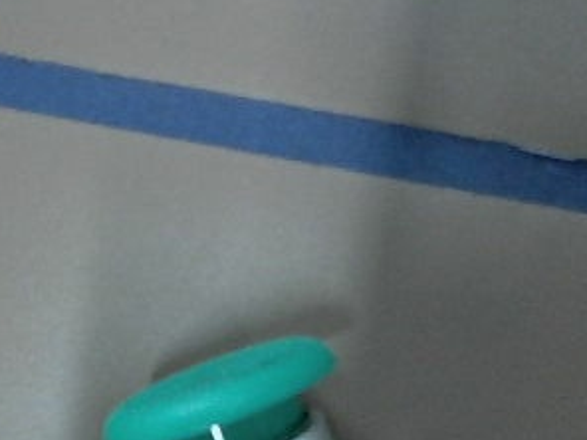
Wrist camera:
Operator: How far back from the lens is the spot at pixel (320, 328)? (Unit: mm)
Robot: 167 mm.
Operator: What's the depth of the spot at pixel (512, 429) in this frame? (Unit: mm)
Robot: 165 mm.
Operator: Of the spot at pixel (56, 50) and the spot at pixel (264, 355), which lies nearer to the camera?
Robot: The spot at pixel (264, 355).
Operator: So how far away from us is the spot at pixel (568, 219) in this picture? (Unit: mm)
Robot: 166 mm.
Operator: How far into the scene is the spot at pixel (211, 339), counting from the camera? (Unit: mm)
Robot: 168 mm.
Operator: What depth does the camera see the spot at pixel (385, 94) at? (Unit: mm)
Robot: 168 mm.
